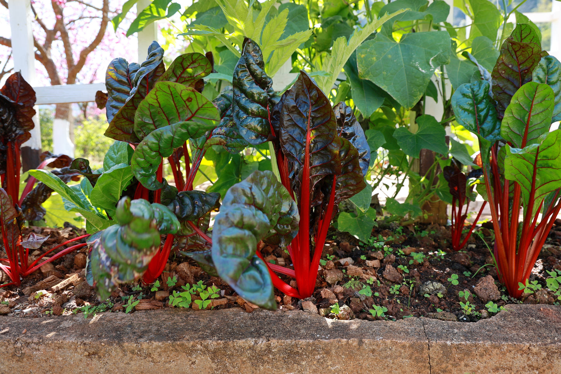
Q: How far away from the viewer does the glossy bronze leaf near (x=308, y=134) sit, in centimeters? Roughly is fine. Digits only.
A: 65
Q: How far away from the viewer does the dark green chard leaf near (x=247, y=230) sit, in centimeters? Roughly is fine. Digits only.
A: 49
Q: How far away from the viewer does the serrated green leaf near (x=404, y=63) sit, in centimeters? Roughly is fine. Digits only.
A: 84
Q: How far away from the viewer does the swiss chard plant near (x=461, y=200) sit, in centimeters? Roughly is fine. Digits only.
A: 92
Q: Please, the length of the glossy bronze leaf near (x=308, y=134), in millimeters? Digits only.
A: 195
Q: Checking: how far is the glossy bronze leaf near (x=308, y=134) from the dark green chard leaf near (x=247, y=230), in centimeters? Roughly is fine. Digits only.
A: 21
